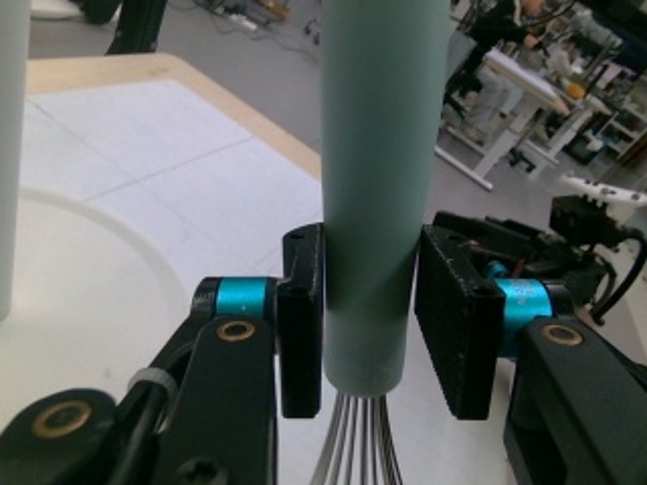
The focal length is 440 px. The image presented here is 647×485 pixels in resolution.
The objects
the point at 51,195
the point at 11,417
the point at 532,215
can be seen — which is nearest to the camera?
the point at 11,417

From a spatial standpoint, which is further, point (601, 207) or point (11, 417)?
point (601, 207)

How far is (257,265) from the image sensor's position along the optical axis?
366 millimetres

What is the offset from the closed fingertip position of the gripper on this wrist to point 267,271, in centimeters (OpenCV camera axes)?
(-5.7, 1.7, 25.4)

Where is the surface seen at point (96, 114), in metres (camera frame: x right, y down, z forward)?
(-0.214, -0.121, 0.414)

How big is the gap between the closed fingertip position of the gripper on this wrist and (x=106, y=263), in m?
0.227

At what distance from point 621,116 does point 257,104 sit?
543.2cm

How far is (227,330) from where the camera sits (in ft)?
0.234

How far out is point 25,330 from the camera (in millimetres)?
228

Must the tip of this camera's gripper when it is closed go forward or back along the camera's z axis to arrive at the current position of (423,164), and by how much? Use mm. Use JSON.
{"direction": "back", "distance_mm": 23}

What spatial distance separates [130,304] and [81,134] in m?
0.195

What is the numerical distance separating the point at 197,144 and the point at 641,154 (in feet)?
22.383

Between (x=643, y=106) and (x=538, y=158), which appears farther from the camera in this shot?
(x=643, y=106)

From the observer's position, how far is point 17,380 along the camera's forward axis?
0.687 ft

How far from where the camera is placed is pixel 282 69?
282.7 cm

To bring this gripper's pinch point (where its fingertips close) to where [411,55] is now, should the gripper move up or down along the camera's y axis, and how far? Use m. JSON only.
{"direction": "up", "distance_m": 0.042}

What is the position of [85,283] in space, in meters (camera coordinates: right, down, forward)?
(-0.143, 0.025, 0.265)

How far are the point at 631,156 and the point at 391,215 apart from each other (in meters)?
7.095

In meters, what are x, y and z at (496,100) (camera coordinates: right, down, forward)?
(1.385, -1.143, 3.485)

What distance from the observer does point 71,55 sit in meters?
1.733

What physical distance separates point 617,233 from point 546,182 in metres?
4.155

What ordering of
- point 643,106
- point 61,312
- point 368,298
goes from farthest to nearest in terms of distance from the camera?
1. point 643,106
2. point 61,312
3. point 368,298

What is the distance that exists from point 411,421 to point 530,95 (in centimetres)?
292.4

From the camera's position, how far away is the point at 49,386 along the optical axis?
0.703 ft

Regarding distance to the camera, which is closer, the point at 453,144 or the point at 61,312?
the point at 61,312

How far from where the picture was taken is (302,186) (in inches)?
19.67

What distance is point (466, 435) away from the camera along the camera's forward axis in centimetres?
33.8
